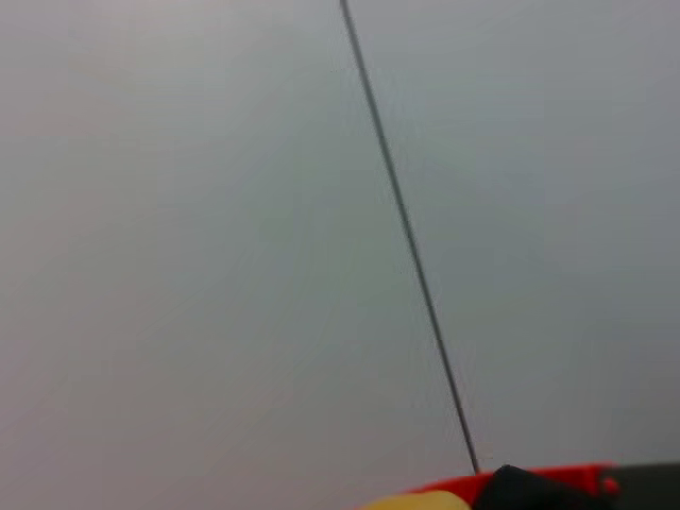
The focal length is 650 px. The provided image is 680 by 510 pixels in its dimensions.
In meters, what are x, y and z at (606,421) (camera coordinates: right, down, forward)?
(0.239, 0.144, 0.573)

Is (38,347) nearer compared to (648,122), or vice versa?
(38,347)

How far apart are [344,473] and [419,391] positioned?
0.304ft

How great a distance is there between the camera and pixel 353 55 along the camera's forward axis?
1.987ft

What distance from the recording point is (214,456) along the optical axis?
456 mm

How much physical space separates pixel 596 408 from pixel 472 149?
257 mm

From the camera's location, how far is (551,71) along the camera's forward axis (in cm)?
64.9

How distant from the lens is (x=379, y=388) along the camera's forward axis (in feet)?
1.733

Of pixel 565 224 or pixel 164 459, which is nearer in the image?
pixel 164 459

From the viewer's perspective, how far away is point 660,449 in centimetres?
57.1

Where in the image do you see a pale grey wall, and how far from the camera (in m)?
(214, 213), 0.513 m

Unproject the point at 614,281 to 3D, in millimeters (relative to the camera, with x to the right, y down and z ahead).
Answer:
(261, 22, 605)

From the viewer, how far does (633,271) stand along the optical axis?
0.608 meters

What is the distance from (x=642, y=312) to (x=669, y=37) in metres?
0.308

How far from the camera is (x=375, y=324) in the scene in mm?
543

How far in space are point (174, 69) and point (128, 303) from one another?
0.202 m

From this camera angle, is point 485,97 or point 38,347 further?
point 485,97

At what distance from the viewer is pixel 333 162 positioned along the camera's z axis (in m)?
0.567
